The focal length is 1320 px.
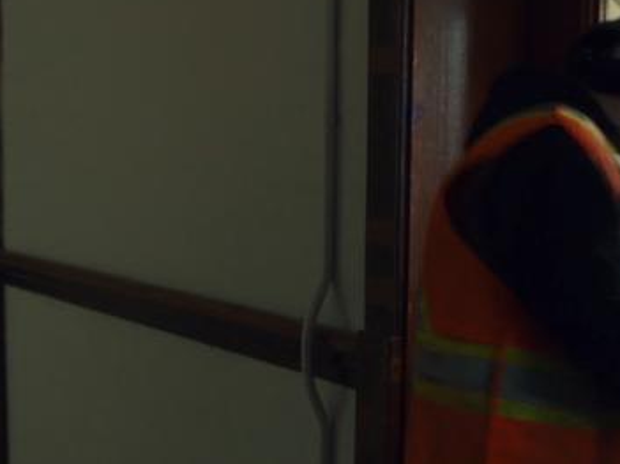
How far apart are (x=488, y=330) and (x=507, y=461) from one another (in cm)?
17

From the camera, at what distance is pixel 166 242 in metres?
2.93

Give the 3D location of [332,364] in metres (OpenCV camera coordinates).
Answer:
(0.04, 0.24, 2.33)

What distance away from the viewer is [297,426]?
2.48 metres

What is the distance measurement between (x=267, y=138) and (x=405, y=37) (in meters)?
0.51

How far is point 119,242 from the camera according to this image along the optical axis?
315 centimetres

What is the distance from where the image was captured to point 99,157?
325cm

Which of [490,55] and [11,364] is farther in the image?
[11,364]

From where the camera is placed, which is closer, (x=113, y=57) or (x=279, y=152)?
(x=279, y=152)

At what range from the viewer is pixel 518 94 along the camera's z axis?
174 centimetres

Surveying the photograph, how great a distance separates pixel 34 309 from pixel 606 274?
93.0 inches

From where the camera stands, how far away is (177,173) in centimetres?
287

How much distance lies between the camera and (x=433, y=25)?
2.12 meters

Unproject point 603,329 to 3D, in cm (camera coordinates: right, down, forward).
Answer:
(36, 12, 162)

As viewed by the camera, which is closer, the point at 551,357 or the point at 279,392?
the point at 551,357

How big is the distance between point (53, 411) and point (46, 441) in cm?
11

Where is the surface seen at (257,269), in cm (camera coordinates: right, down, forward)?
(-10, 7, 259)

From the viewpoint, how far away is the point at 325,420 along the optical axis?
2339mm

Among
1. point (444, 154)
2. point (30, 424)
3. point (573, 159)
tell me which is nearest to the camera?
point (573, 159)

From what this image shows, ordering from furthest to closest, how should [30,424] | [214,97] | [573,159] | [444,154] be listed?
[30,424]
[214,97]
[444,154]
[573,159]

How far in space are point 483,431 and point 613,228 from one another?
1.07 feet

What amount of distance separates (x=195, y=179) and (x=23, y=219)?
1.11 m

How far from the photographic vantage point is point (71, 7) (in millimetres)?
3377
